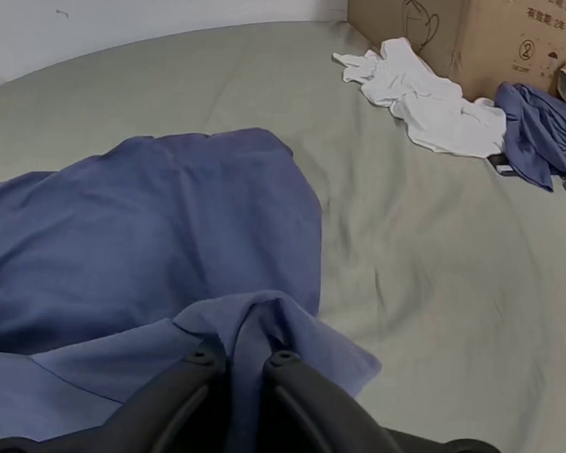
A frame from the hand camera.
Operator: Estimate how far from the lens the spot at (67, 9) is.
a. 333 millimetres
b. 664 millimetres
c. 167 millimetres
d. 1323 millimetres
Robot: b
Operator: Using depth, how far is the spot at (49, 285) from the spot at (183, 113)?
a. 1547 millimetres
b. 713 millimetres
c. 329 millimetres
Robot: c
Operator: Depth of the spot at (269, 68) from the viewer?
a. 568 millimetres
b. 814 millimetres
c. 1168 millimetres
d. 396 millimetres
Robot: a
